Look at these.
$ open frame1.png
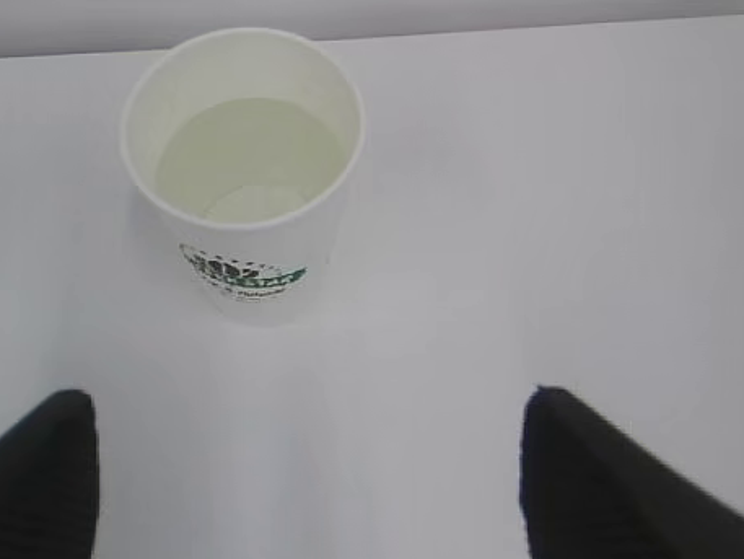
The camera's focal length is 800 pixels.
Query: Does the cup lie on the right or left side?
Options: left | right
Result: left
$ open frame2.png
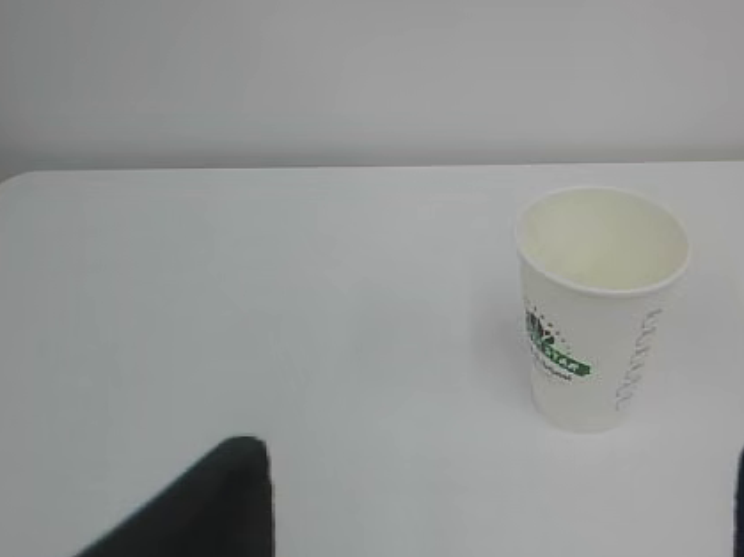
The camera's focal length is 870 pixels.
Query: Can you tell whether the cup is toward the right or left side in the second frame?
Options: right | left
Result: right
